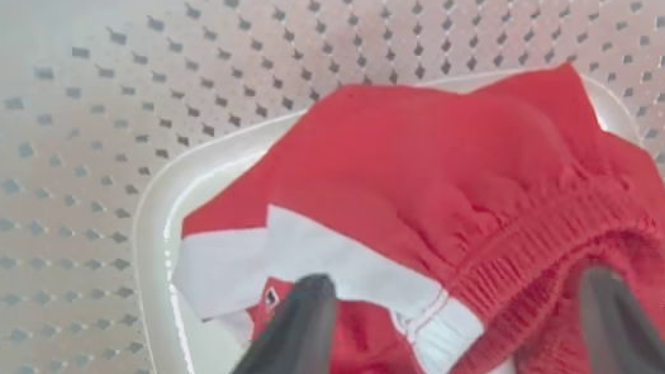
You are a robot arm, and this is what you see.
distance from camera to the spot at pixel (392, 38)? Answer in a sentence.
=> The z-distance from the camera to the spot at pixel (392, 38) is 28 centimetres.
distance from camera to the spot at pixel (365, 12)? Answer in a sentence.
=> The z-distance from the camera to the spot at pixel (365, 12) is 26 centimetres.
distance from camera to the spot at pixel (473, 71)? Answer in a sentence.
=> The z-distance from the camera to the spot at pixel (473, 71) is 30 centimetres.
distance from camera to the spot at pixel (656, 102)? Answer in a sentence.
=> The z-distance from the camera to the spot at pixel (656, 102) is 28 centimetres.
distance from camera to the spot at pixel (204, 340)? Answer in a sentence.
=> The z-distance from the camera to the spot at pixel (204, 340) is 31 centimetres.
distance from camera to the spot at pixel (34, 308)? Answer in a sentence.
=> The z-distance from the camera to the spot at pixel (34, 308) is 23 centimetres.
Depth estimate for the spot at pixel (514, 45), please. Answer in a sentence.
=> The spot at pixel (514, 45) is at a depth of 28 centimetres.
